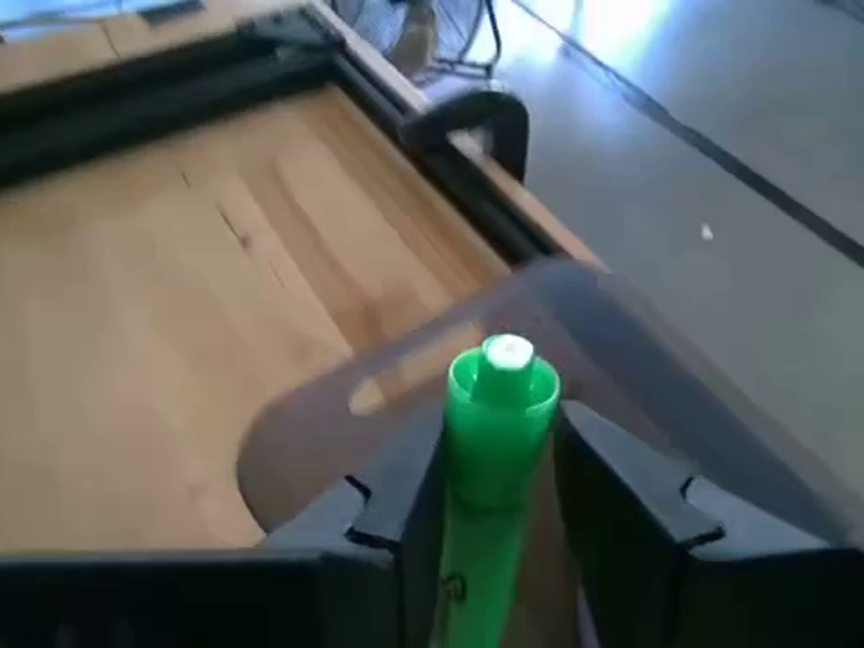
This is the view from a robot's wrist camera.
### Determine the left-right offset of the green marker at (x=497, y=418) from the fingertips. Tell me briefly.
0.3 centimetres left, approximately.

